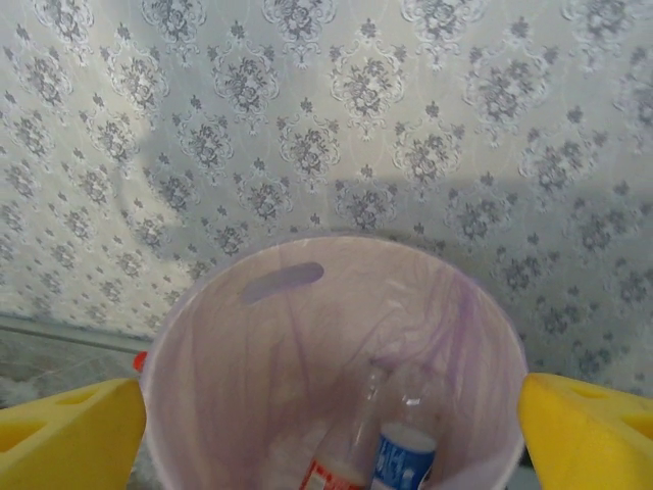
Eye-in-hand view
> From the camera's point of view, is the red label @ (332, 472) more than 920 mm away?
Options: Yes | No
No
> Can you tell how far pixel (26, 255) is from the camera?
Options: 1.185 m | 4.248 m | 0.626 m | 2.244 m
0.626 m
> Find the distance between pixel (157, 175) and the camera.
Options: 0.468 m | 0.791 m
0.468 m
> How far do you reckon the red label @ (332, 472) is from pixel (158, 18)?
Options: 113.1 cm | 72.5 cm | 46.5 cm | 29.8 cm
46.5 cm
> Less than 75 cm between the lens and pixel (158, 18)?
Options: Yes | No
Yes
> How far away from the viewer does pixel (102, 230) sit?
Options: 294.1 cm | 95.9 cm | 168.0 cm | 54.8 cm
54.8 cm
